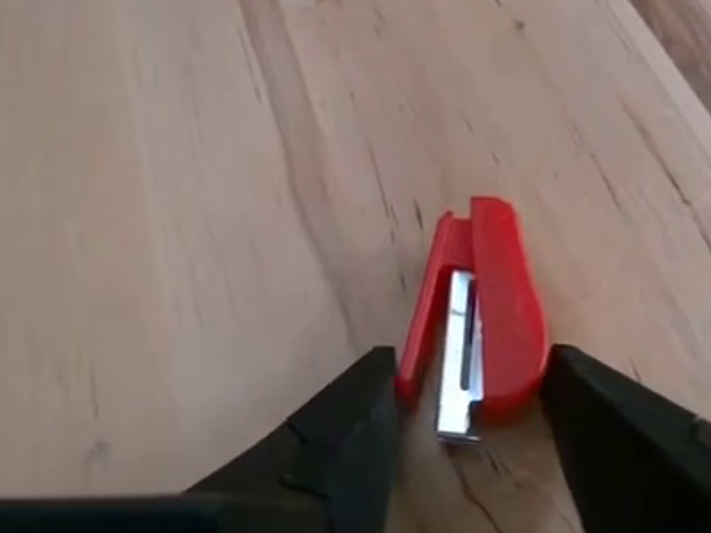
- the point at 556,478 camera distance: 9.3 cm
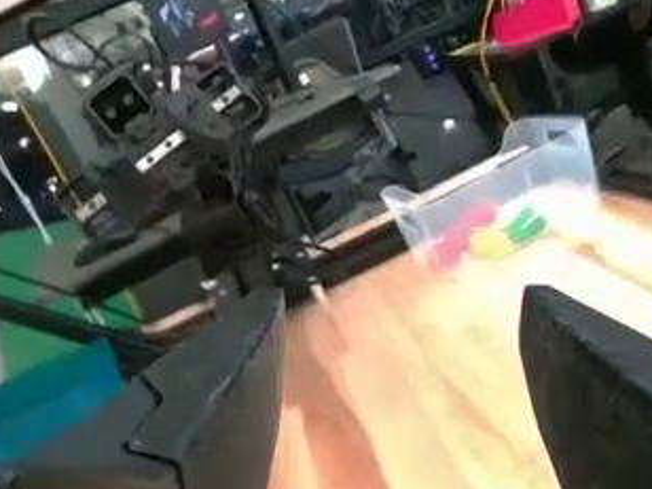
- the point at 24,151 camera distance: 388.3 cm
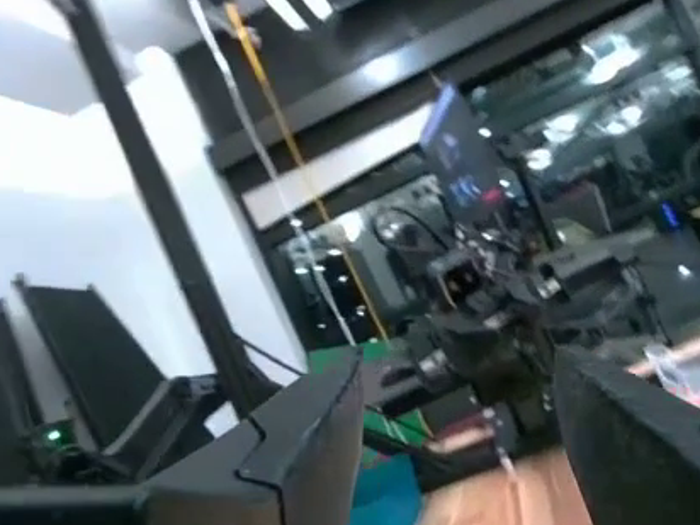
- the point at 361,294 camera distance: 426.2 cm
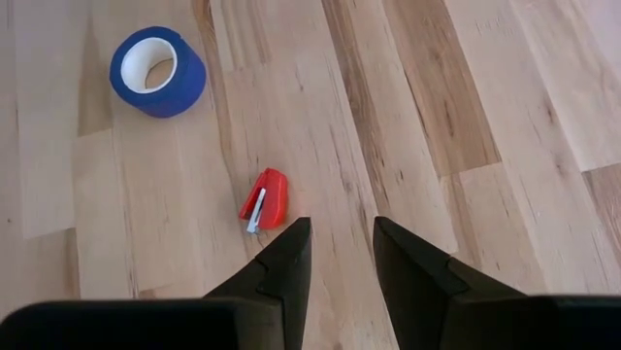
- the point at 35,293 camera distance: 22.9 cm
